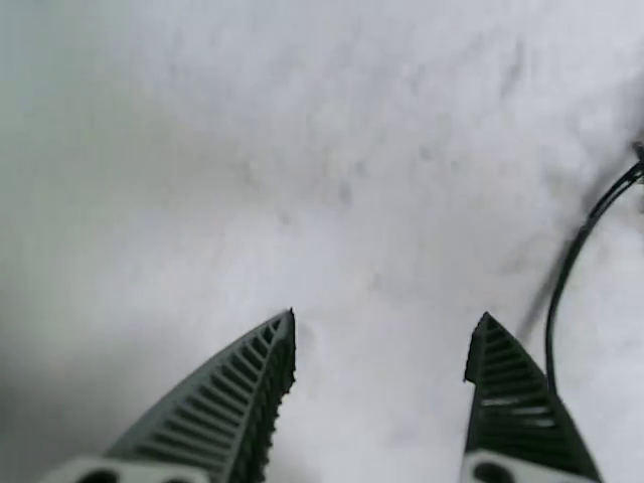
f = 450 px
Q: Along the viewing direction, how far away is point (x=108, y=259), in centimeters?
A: 18.9 cm
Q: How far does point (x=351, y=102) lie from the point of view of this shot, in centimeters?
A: 17.9 cm
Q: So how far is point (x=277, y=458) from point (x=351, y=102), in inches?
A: 6.0 in
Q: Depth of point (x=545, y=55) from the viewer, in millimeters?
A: 176 mm
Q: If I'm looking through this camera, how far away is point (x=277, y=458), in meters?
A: 0.198 m
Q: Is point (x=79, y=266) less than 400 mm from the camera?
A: yes
